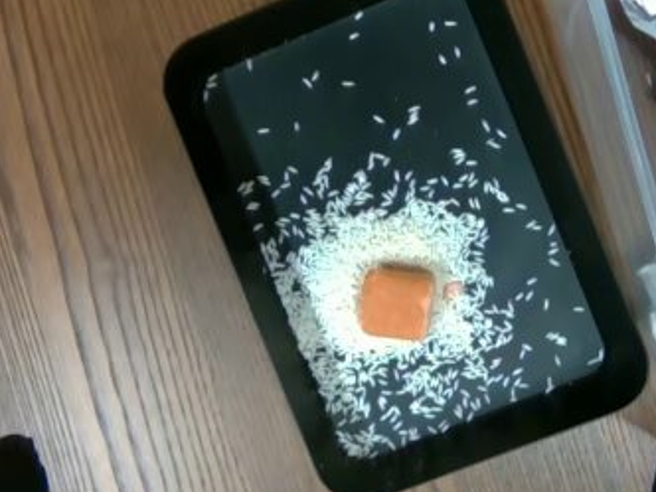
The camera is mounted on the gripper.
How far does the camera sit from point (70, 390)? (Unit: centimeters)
About 40.6 cm.
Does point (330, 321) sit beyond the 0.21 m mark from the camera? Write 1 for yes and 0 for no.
1
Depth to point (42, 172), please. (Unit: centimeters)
About 40.3 cm.
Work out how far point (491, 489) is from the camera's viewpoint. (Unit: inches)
About 15.0 in.
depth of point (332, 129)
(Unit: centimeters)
About 38.0 cm.
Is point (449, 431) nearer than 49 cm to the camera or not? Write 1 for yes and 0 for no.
1
